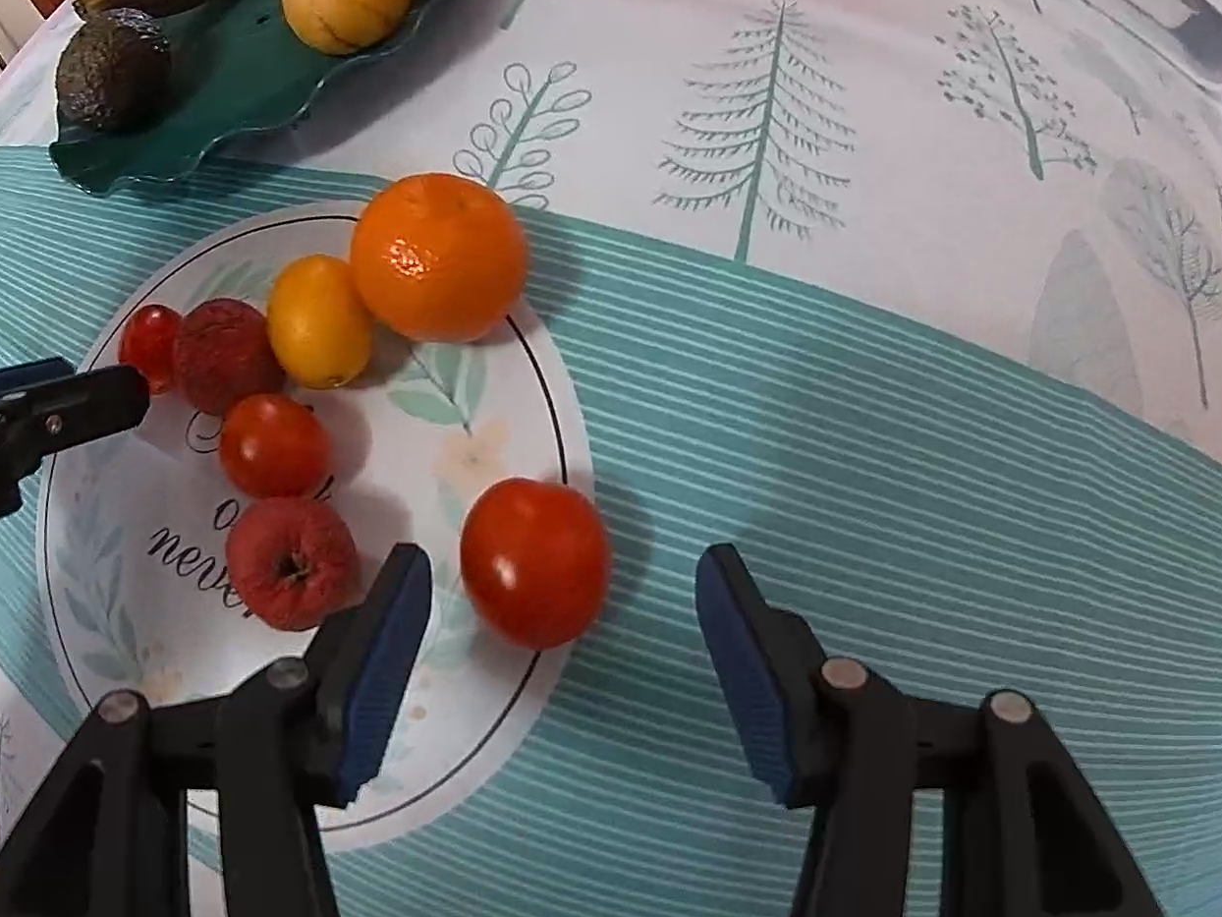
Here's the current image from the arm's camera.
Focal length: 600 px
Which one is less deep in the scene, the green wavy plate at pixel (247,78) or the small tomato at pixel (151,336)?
the small tomato

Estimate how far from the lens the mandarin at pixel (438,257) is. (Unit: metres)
~0.132m

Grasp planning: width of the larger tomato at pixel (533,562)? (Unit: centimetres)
~3.2cm

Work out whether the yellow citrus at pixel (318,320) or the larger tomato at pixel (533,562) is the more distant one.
the yellow citrus

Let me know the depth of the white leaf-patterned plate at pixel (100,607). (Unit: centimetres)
~14.5cm

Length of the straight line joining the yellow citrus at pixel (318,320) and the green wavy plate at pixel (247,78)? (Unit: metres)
~0.160m

